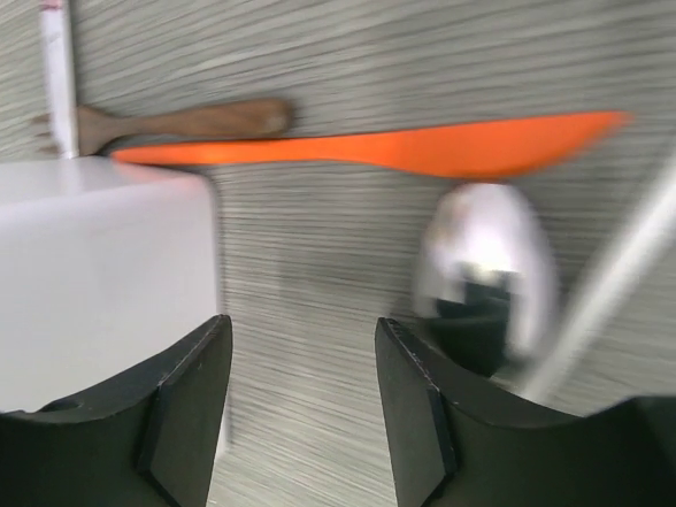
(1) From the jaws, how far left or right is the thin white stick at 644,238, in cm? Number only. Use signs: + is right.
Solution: +7.9
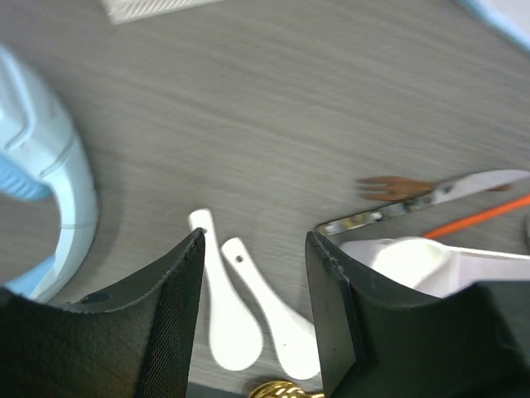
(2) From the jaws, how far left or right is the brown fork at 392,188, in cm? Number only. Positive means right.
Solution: +12.5
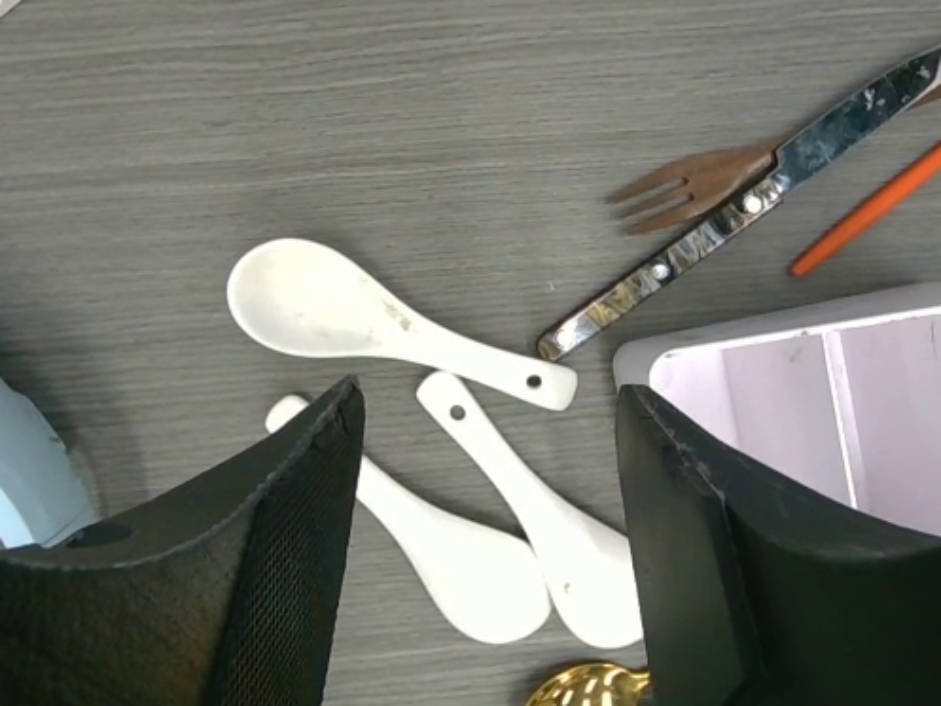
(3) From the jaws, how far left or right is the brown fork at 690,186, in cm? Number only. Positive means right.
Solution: +7.6
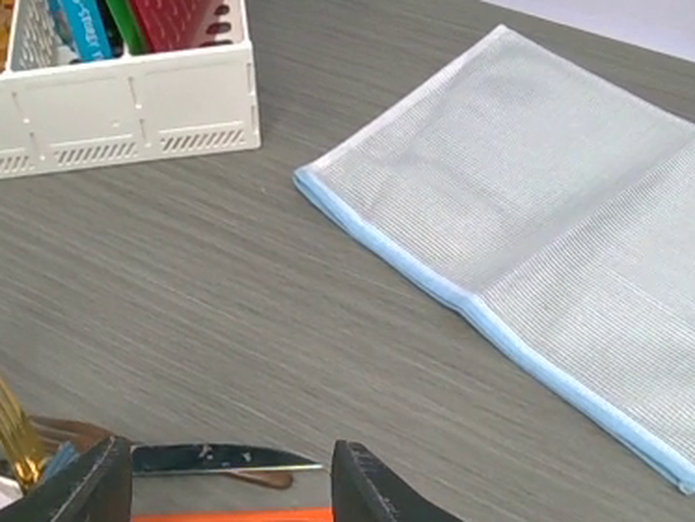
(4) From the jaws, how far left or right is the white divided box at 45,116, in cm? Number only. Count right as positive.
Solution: -13.5
